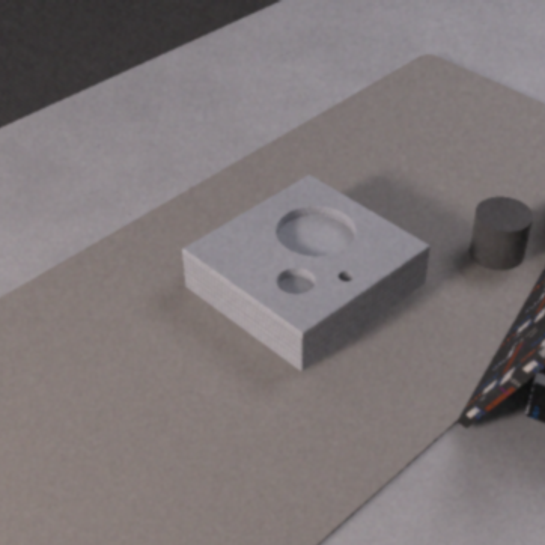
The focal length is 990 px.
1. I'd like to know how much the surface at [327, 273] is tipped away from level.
~0 deg.
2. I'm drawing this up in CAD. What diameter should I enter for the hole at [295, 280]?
~2.3 cm.
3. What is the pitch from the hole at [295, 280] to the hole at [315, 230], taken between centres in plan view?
~4.9 cm.
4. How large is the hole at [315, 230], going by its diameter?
~5.0 cm.
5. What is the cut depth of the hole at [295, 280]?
~0.7 cm.
